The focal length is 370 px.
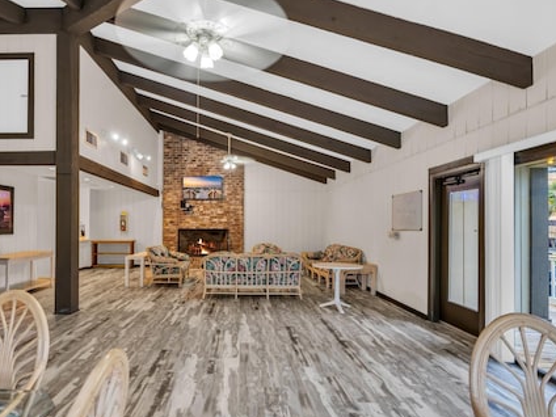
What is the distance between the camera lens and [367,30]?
11.4ft

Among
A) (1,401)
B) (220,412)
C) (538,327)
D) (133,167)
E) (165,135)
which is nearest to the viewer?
(1,401)

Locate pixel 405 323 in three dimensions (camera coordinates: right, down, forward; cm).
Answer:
(162, 150, 509)

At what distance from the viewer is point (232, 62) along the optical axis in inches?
198

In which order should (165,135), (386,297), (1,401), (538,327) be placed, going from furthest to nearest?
(165,135)
(386,297)
(538,327)
(1,401)

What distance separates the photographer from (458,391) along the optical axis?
119 inches

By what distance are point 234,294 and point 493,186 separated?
4.18 metres

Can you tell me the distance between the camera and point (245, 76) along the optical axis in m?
5.50

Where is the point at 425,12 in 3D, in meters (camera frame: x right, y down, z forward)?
(1.21, -1.65, 3.33)

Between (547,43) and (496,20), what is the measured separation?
19.3 inches

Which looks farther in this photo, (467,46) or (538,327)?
(467,46)

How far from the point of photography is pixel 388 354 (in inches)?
150

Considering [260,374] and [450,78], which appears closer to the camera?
[260,374]

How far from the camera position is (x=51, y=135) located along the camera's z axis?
473cm

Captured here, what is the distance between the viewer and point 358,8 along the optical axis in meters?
3.46

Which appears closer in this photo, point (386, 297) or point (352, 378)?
point (352, 378)

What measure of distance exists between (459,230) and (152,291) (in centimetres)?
501

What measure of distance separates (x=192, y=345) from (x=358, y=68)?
12.0 feet

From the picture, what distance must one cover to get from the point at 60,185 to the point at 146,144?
477 cm

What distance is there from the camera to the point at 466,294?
4.78 meters

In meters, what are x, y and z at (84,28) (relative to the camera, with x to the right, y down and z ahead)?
(-2.57, -2.39, 4.60)

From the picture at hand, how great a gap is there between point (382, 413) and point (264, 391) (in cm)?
83

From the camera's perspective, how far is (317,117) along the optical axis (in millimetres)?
6026
